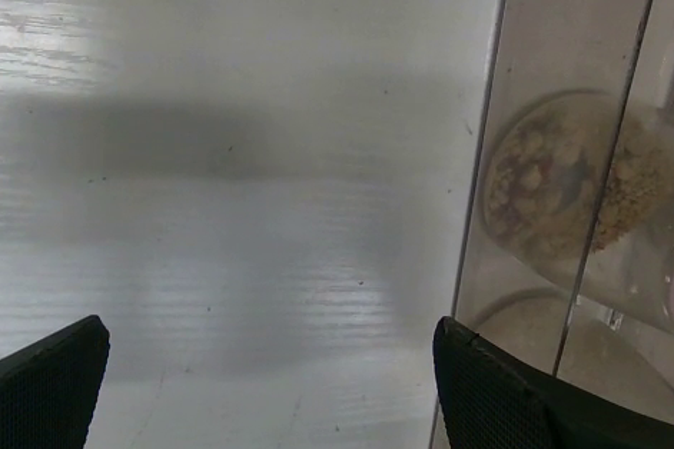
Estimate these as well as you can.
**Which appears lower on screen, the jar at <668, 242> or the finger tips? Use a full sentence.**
In the image, the finger tips appear lower than the jar at <668, 242>.

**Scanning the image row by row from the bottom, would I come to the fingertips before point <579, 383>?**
No.

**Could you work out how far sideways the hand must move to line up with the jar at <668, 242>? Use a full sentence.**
The left-right offset of the jar at <668, 242> with respect to the end effector is 9.7 centimeters to the right.

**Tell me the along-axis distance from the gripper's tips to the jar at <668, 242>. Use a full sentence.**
For the fingertips to be even with the jar at <668, 242>, the arm must advance 0.8 centimeters.

